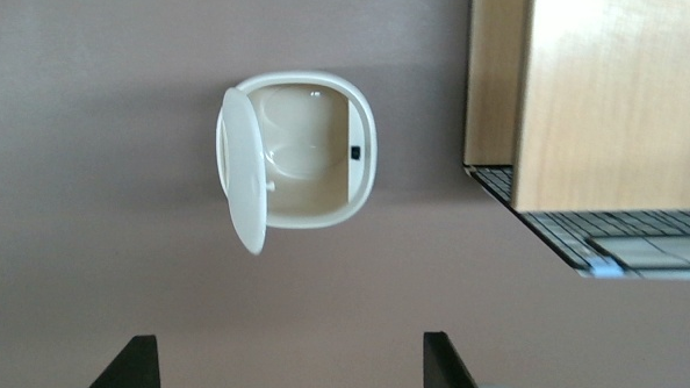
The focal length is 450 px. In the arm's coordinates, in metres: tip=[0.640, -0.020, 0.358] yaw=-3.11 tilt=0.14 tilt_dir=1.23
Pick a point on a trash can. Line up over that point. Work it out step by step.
Trash can: pixel (301, 153)
Going straight down, the gripper lands at: (331, 140)
Offset right in the picture ≈ -0.034 m
Offset up in the picture ≈ -0.014 m
Picture right, in the arm's axes = (cos(yaw), sin(yaw)) = (cos(-3.11), sin(-3.11)) = (-1.000, -0.032)
Picture up, in the arm's axes = (-sin(yaw), cos(yaw)) = (0.032, -1.000)
Move = offset right · picture right + offset up · picture up = -0.034 · (-1.000, -0.032) + (-0.014) · (0.032, -1.000) = (0.034, 0.015) m
Goal = tip + move = (0.640, -0.020) + (0.034, 0.015) = (0.674, -0.005) m
Length of the move = √(0.034² + 0.015²) = 0.037 m
Lined up to begin with (within 0.02 m)? 0.037 ≥ 0.02, so no
